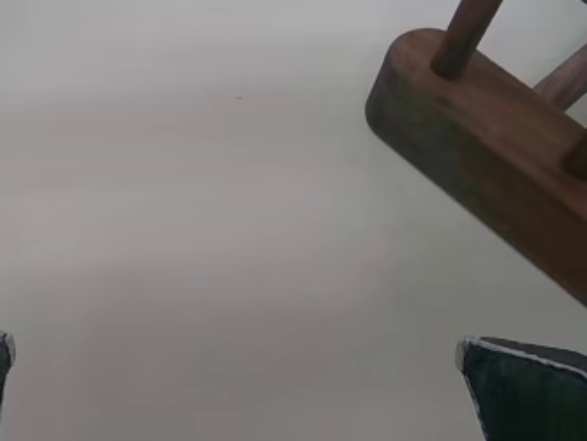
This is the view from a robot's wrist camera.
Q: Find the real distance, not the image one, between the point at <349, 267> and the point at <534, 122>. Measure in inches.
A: Somewhere around 2.1 inches.
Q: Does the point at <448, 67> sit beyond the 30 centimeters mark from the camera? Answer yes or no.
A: No.
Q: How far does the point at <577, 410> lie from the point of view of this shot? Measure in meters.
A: Its depth is about 0.079 meters.
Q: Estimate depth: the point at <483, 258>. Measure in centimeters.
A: Around 17.7 centimeters.
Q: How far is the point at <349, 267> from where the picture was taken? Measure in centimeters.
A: It's 16.5 centimeters away.
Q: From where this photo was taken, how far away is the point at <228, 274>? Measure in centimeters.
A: Approximately 15.3 centimeters.
